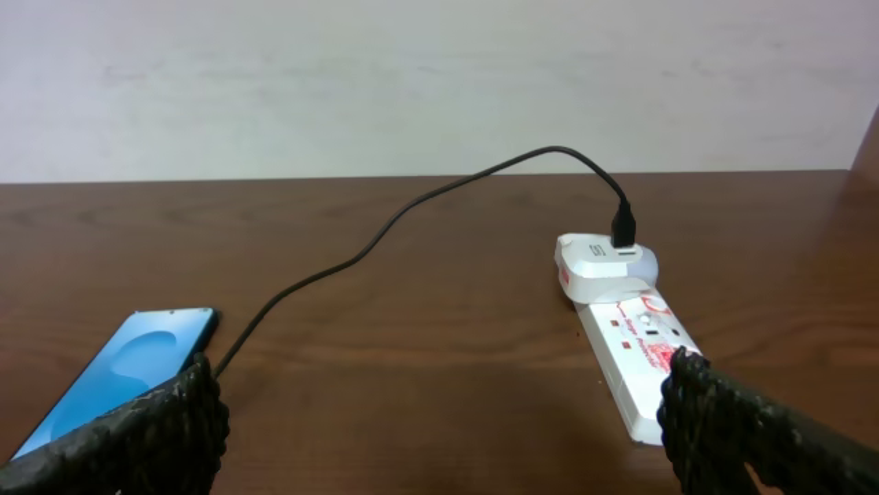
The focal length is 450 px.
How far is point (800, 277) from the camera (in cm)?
39.6
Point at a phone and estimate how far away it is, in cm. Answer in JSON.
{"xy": [160, 337], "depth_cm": 34.9}
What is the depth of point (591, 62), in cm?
54.3
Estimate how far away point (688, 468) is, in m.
0.08
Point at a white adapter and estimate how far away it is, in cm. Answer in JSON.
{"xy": [636, 334], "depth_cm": 30.7}
